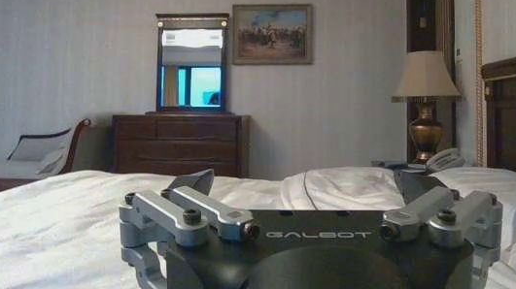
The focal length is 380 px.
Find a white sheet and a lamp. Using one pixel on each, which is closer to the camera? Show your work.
White sheet: pixel (51, 246), depth: about 90.0 cm
Lamp: pixel (426, 81), depth: about 230.0 cm
Compare the depths: 90.0 < 230.0
Closer to the camera: white sheet
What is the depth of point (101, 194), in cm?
137.6
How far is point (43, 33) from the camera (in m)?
3.892
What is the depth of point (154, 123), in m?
3.325
